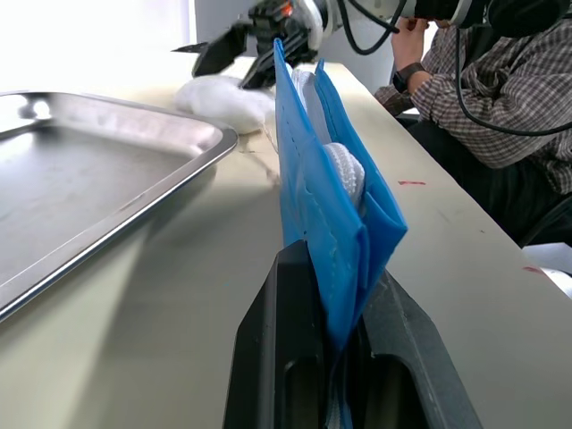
distance from camera to the spot at pixel x=499, y=256 (m)? Digits only. 0.194
Looking at this photo, what's the depth of the spot at pixel x=361, y=322 (m)? Digits only. 0.062
Give me the depth of the spot at pixel x=130, y=312. Use m. Digits only. 0.140
I'd like the distance from the camera to the spot at pixel x=72, y=379. Use m. Digits only. 0.115
does the spot at pixel x=109, y=300 exceed 0.2 m in distance from the camera No.
what is distance of the spot at pixel x=147, y=320 to the camera
Use m. Digits only. 0.137
How far away from the viewer does the spot at pixel x=50, y=409 sit (m)? Digits only. 0.107
